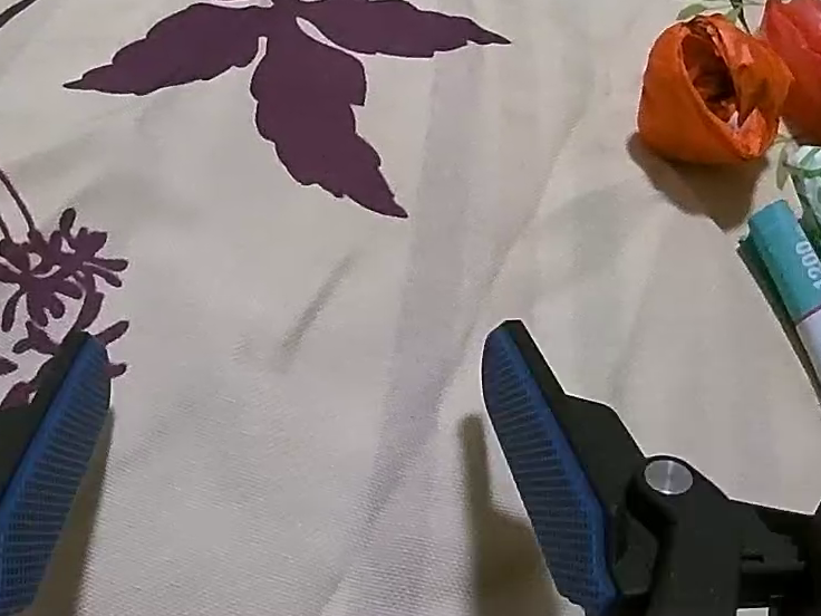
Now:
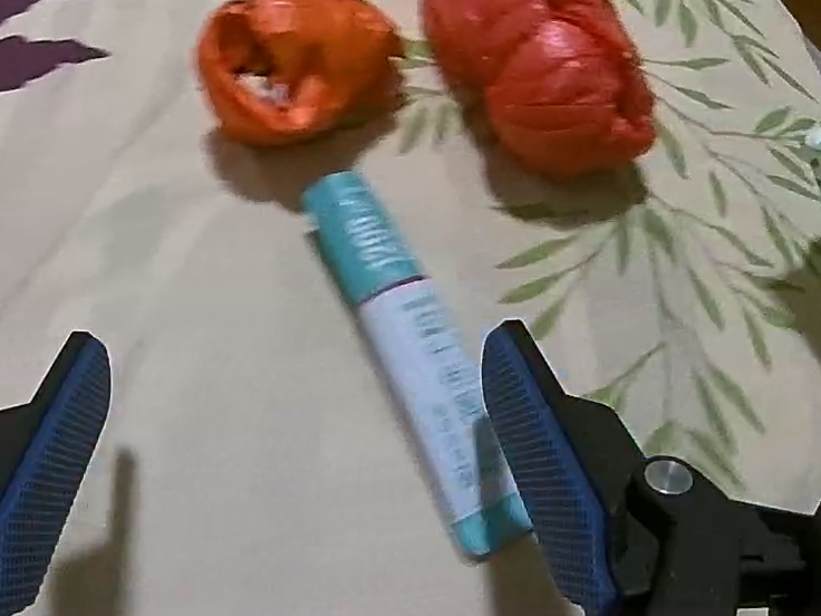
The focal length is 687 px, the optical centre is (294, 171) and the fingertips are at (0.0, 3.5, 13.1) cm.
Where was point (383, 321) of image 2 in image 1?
out of view
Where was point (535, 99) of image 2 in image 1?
out of view
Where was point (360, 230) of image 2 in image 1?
[802, 253]
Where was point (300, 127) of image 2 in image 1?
[753, 154]
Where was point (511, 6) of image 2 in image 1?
out of view
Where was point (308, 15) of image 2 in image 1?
[755, 52]
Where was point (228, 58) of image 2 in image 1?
[692, 79]
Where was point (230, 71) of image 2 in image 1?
[698, 92]
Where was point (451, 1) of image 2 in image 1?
[814, 61]
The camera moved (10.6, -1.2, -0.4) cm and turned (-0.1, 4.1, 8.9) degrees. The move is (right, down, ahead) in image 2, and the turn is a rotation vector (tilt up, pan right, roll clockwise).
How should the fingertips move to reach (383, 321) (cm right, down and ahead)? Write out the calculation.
In image 1: out of view, so can't triangulate
Estimated depth ~ 14.3 cm
Right of the camera = (x - centre x) * depth / focal length = (383 - 294) * 14.3 / 687 = 1.9 cm
Down from the camera = (y - centre y) * depth / focal length = (321 - 171) * 14.3 / 687 = 3.1 cm
Offset = (right, down, depth) - fingertips = (1.9, 3.1, 14.3) - (0.0, 3.5, 13.1) = (1.9, -0.4, 1.2) cm
If I closed now, would that point be between the fingertips? maybe
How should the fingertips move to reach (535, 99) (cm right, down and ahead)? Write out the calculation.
In image 1: out of view, so can't triangulate
Estimated depth ~ 15.8 cm
Right of the camera ~ 5.8 cm
Down from the camera ~ -1.7 cm
Offset = (right, down, depth) - fingertips = (5.8, -1.7, 15.8) - (0.0, 3.5, 13.1) = (5.8, -5.2, 2.7) cm
If I closed now, would that point be between the fingertips? no
